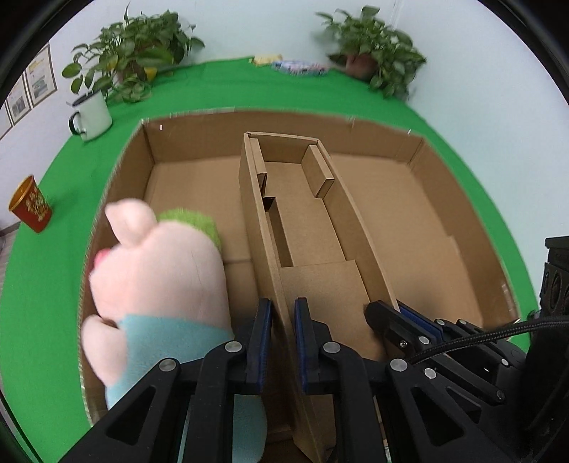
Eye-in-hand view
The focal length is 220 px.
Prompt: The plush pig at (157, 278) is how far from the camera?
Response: The camera is 9.8cm from the plush pig at (157, 278).

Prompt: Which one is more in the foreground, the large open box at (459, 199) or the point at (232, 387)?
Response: That would be the point at (232, 387).

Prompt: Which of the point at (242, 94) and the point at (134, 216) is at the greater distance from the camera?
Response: The more distant is the point at (242, 94).

